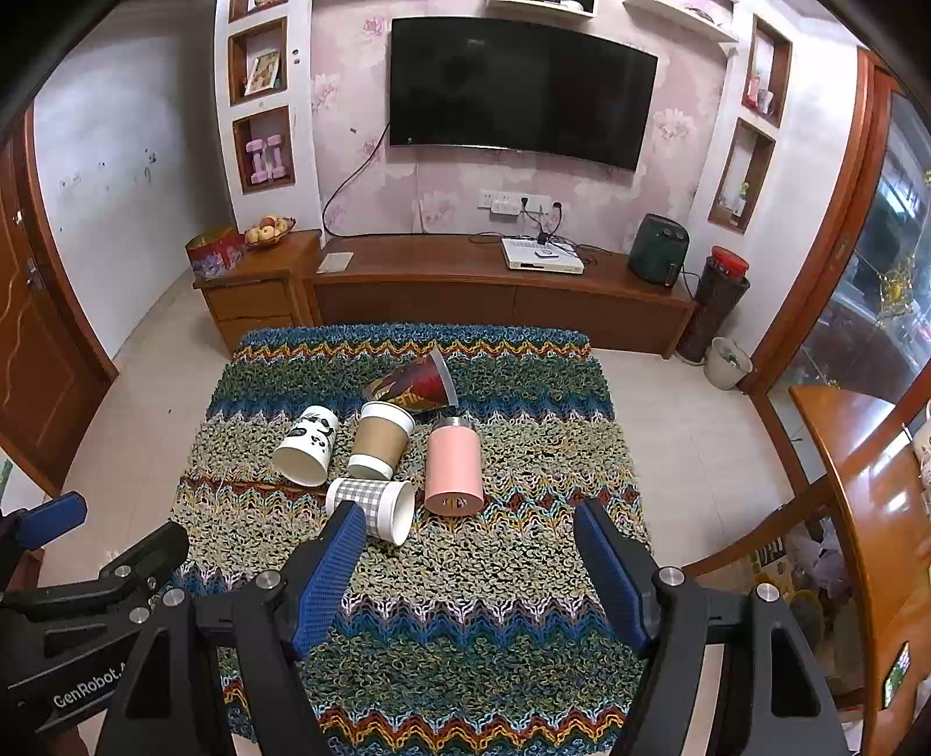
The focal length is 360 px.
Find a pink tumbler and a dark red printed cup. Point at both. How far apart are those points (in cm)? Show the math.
Pink tumbler: pixel (452, 465), depth ≈ 38.4 cm
Dark red printed cup: pixel (415, 381), depth ≈ 45.3 cm
Gap in the image plane ≈ 10.9 cm
Depth gap = 45.3 − 38.4 = 6.9 cm
Total distance = √(gap in the image plane² + depth gap²) = √(10.9² + 6.9²) = 12.9 cm
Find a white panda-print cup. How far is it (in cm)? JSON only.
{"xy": [306, 445], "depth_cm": 37.8}
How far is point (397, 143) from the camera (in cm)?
115.8
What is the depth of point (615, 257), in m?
1.56
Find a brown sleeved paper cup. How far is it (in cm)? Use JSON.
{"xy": [382, 439], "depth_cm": 40.4}
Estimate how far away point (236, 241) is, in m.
1.10
